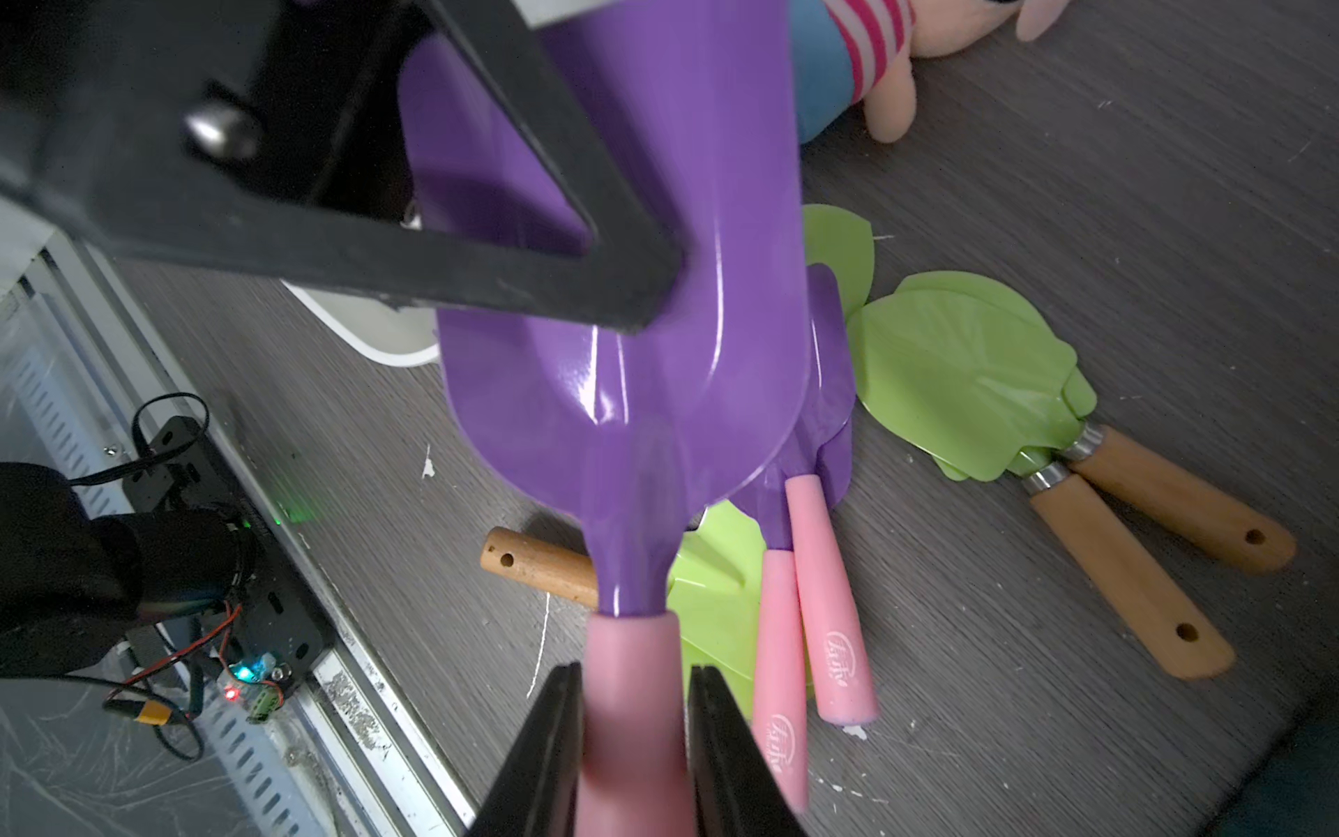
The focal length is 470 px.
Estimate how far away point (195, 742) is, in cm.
31.5
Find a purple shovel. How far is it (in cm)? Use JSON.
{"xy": [621, 425], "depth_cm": 9.2}
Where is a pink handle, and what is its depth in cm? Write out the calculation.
Location: (844, 681)
Edge pixels: (801, 606), (851, 595)
Size in the image = √((851 - 801)² + (606 - 595)²) = 51 px
Real size ≈ 2.2 cm
Depth = focal length × real size / size in the image = 470 × 2.2 / 51 = 20.3 cm
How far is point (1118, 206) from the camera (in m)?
0.230
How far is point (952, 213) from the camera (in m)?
0.246
